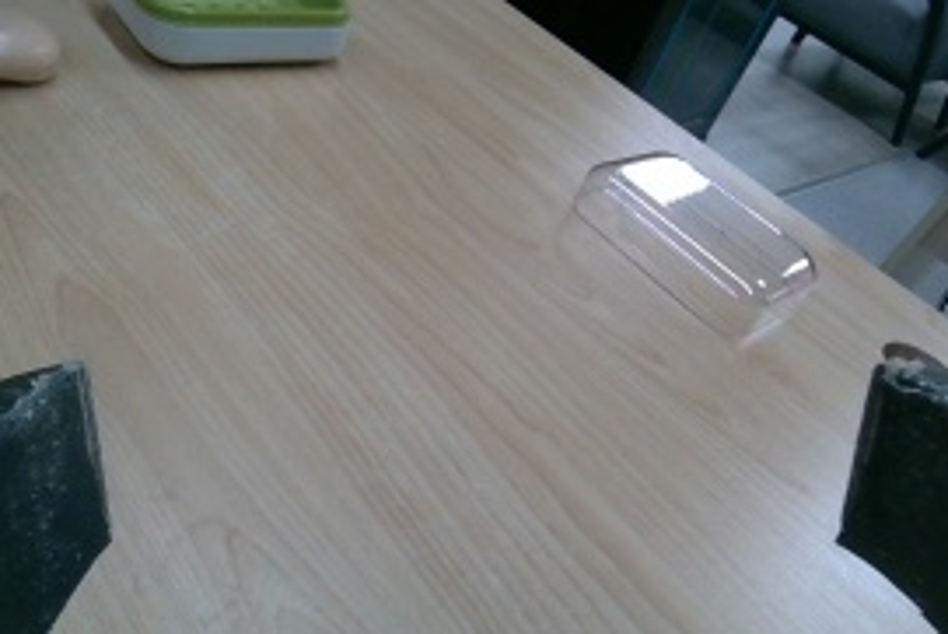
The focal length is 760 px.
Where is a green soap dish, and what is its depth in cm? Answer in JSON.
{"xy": [194, 19], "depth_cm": 41.4}
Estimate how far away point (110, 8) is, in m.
0.463
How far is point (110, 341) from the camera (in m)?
0.279
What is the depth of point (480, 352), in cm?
33.4
